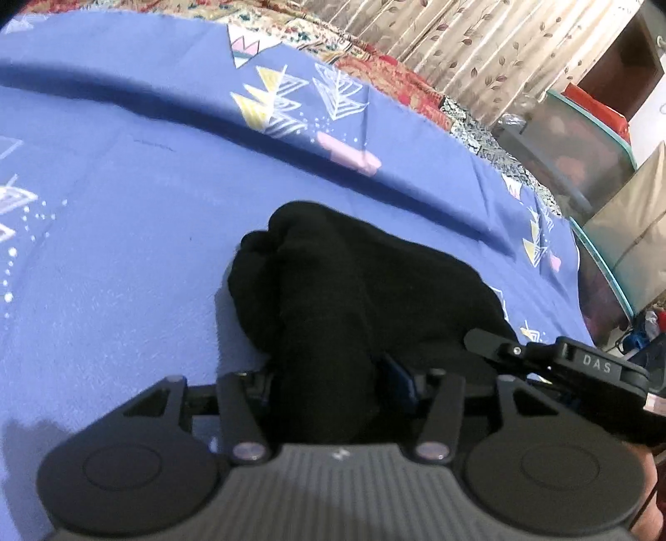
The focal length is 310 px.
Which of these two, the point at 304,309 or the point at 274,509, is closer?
the point at 274,509

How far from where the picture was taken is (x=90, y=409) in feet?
0.314

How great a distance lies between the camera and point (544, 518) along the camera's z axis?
34mm

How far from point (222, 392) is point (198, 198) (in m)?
0.176

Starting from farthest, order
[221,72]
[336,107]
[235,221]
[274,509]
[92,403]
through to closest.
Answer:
[336,107] > [221,72] > [235,221] > [92,403] > [274,509]

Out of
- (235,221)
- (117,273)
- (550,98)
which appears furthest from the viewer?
(550,98)

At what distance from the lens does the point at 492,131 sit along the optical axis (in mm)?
1079

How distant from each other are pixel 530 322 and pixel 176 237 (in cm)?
45.7

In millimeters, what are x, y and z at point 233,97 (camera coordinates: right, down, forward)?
(-113, -200, 268)

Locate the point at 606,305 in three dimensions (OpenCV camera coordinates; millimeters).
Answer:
(706, 46, 608)

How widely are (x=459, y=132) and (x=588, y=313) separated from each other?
1.960 ft

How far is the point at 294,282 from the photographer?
0.455 ft

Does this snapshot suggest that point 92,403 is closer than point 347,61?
Yes

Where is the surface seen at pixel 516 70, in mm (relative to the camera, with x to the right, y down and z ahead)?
(703, -877, 877)

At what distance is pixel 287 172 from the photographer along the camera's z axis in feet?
0.987

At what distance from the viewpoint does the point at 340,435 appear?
100 mm

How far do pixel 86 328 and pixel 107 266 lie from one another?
41mm

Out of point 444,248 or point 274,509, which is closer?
point 274,509

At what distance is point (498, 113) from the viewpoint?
1.024 m

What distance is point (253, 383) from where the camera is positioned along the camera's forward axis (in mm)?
101

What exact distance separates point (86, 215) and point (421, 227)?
35.9cm

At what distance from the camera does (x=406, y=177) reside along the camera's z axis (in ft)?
1.208

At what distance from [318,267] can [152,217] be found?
0.417ft
